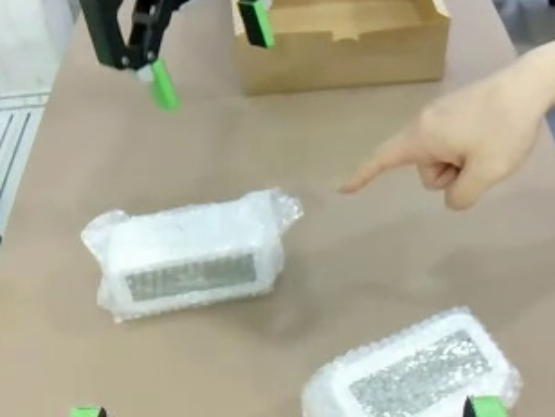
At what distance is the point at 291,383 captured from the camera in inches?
20.63

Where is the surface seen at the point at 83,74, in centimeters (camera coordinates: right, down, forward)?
(-25.0, -17.4, 81.7)

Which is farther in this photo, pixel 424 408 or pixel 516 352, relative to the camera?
pixel 516 352

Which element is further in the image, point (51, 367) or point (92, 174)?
point (92, 174)

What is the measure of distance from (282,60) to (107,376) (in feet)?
1.300

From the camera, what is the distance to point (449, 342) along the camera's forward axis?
476mm

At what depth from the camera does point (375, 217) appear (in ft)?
2.079

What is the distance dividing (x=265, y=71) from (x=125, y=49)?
0.345m

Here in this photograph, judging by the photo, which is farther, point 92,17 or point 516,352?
point 516,352

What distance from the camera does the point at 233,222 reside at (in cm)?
53.7

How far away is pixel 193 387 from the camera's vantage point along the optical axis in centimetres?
52.6

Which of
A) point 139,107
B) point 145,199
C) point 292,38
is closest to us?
point 145,199

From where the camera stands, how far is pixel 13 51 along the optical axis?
203.8 centimetres

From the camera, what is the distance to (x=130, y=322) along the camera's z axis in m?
0.572

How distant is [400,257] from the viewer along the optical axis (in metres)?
0.599

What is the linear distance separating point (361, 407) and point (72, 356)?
265 mm

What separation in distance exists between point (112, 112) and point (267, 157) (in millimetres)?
206

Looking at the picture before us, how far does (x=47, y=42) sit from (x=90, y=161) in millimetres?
1507

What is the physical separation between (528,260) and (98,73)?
0.567 m

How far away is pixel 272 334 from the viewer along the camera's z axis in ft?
1.823

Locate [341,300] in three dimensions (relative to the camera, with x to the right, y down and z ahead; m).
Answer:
(0.056, 0.081, 0.573)

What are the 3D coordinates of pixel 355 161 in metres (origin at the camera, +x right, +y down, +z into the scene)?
(0.082, -0.049, 0.685)

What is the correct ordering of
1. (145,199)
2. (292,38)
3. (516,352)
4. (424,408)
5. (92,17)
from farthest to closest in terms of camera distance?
1. (292,38)
2. (145,199)
3. (516,352)
4. (424,408)
5. (92,17)
